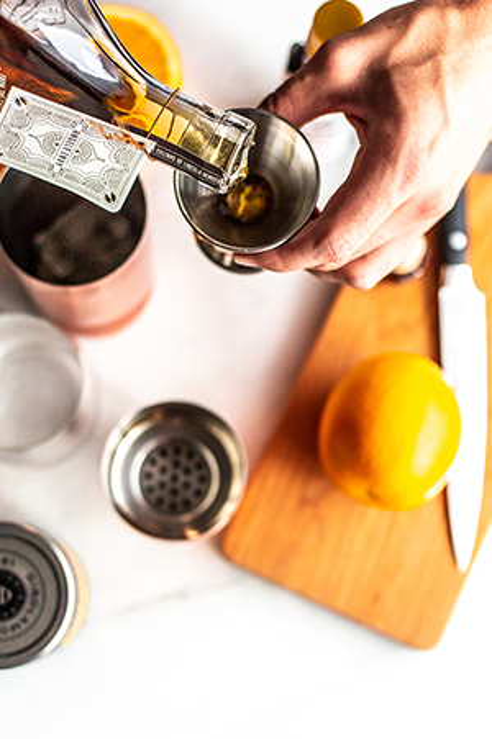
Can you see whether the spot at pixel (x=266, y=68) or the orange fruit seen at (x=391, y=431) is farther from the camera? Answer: the spot at pixel (x=266, y=68)
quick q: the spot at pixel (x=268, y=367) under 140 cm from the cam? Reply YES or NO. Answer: YES
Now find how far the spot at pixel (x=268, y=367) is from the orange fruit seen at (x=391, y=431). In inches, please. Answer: 4.2 in
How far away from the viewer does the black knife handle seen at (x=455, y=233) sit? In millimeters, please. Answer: 569 mm
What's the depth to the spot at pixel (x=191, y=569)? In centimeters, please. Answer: 56.9 cm
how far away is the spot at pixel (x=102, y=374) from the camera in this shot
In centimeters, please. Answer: 57.8 cm
